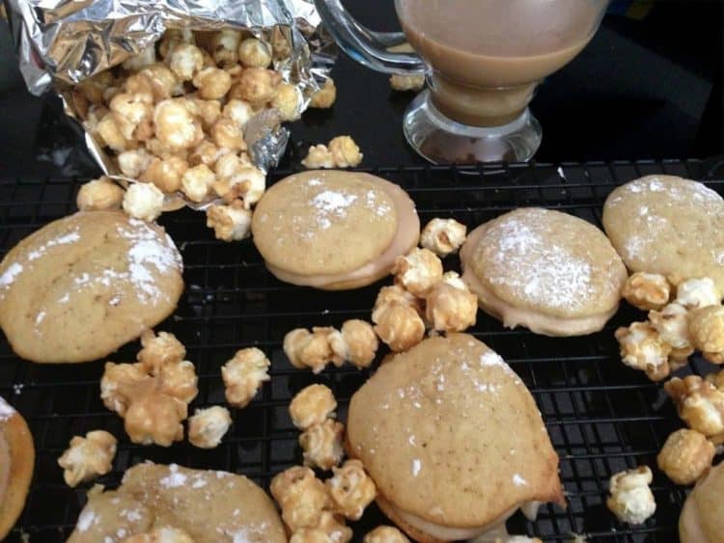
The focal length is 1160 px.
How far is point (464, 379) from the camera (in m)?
0.417
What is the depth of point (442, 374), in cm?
41.9
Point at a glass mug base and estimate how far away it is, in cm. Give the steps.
Pixel: (468, 138)
Endpoints: (403, 128), (540, 145)
Size in pixels = √((540 - 403)² + (145 - 128)²) = 138 px
True size ≈ 6.4 cm
Distance from the camera = focal length × true size / size in pixels = 1160 × 6.4 / 138 = 53.8 cm
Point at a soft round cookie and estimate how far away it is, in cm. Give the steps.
Pixel: (334, 228)
Endpoints: (253, 231), (419, 224)
Size in pixels = √((419 - 253)² + (231 - 224)²) = 166 px
True size ≈ 6.7 cm
Distance from the camera = focal length × true size / size in pixels = 1160 × 6.7 / 166 = 46.8 cm
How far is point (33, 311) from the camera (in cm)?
44.1
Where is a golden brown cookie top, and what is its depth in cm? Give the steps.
Pixel: (452, 434)
Endpoints: (363, 386), (562, 496)
Size in pixels = √((562 - 363)² + (496 - 386)²) = 227 px
True size ≈ 7.9 cm
Distance from the camera = focal length × true size / size in pixels = 1160 × 7.9 / 227 = 40.4 cm
